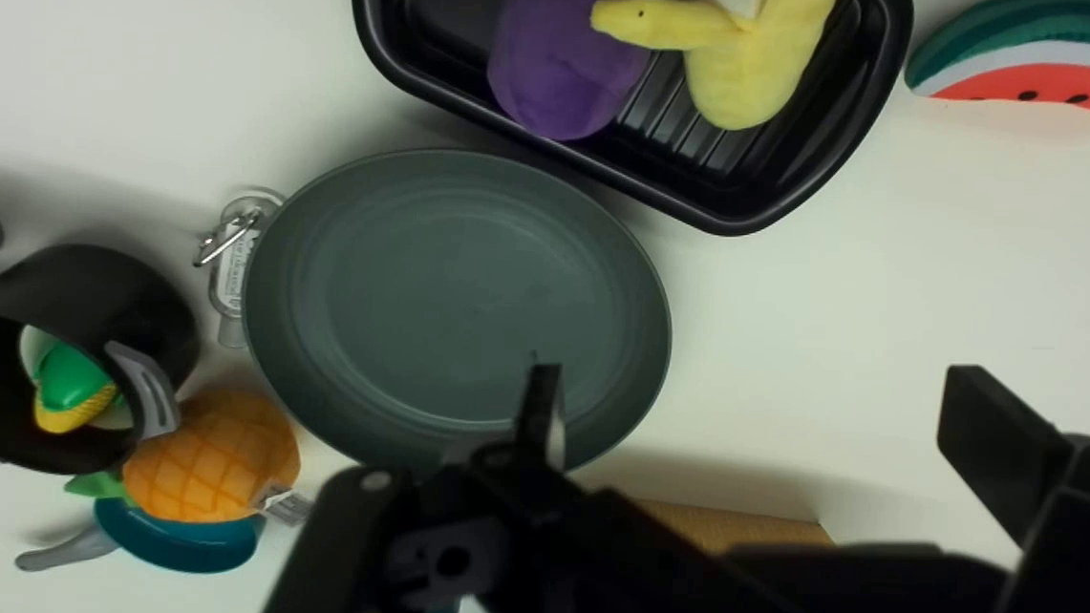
The camera's distance to the plate located at (447, 273) comes out to 43.4 cm.
The plate located at (447, 273) is roughly 24.5 cm across.
Of the plush watermelon slice and the black tray, the one sitting further away is the black tray.
The estimated distance from the plush watermelon slice located at (1055, 44) to the black tray located at (719, 178) is 16.8 cm.
